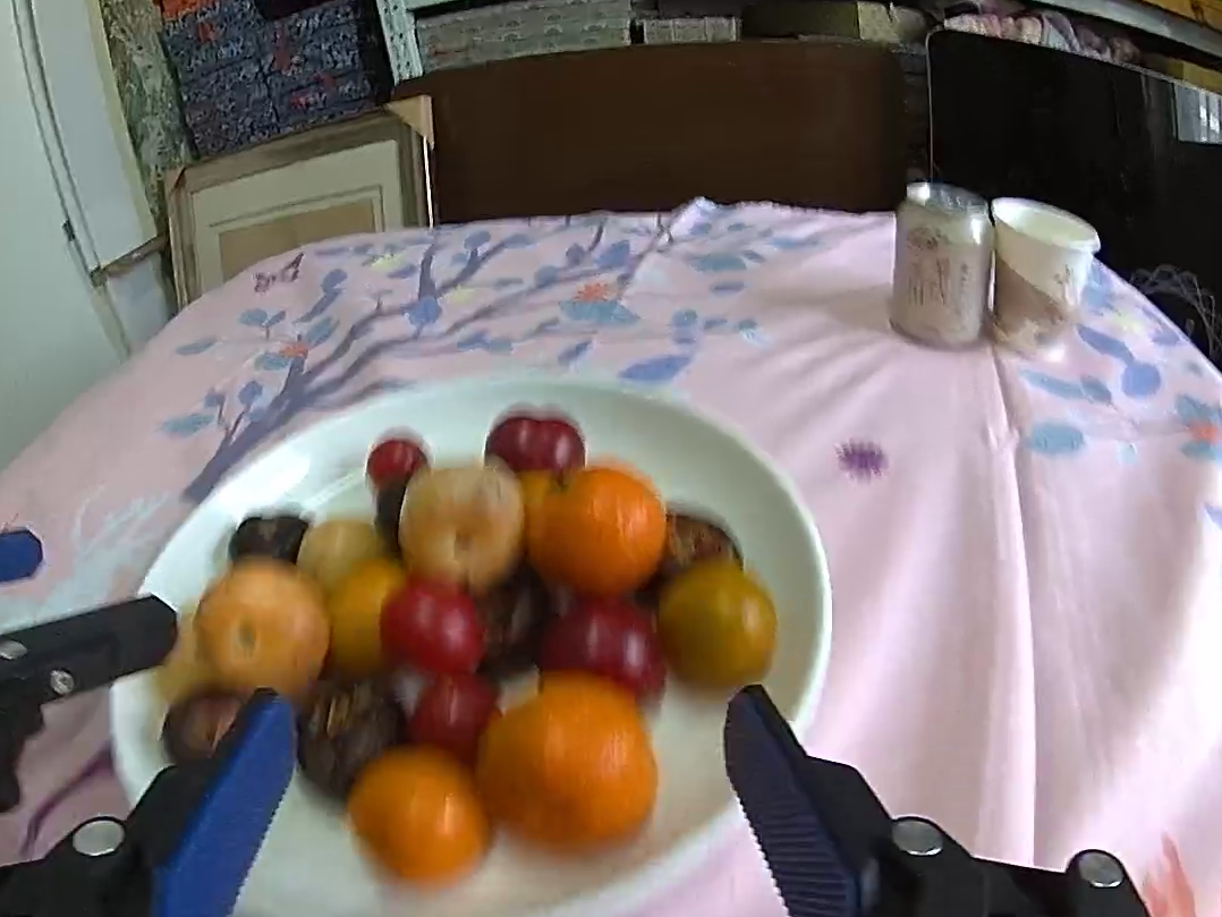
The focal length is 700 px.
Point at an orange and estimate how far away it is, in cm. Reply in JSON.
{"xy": [567, 769], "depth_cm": 16.0}
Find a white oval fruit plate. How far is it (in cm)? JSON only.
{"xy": [315, 891], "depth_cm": 17.4}
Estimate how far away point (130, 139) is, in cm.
122.8
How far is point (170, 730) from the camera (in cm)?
19.5
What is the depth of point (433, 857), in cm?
16.5
